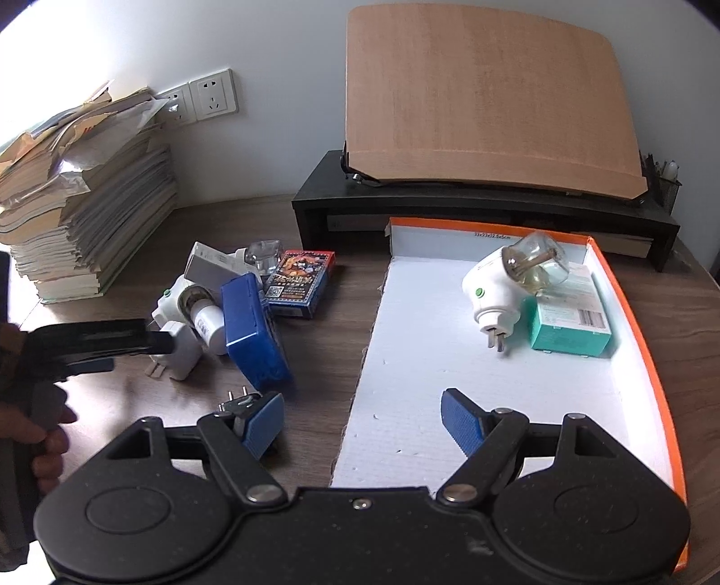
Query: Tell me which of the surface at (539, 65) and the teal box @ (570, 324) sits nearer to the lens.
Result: The teal box @ (570, 324) is closer to the camera.
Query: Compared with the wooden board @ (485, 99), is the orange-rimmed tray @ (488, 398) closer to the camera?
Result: yes
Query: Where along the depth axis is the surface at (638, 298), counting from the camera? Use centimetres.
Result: Its depth is about 29 cm.
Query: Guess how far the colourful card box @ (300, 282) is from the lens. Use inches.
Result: The camera is 13 in from the colourful card box @ (300, 282).
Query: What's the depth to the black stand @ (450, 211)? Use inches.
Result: Maybe 13 in.
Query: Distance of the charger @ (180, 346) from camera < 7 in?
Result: no
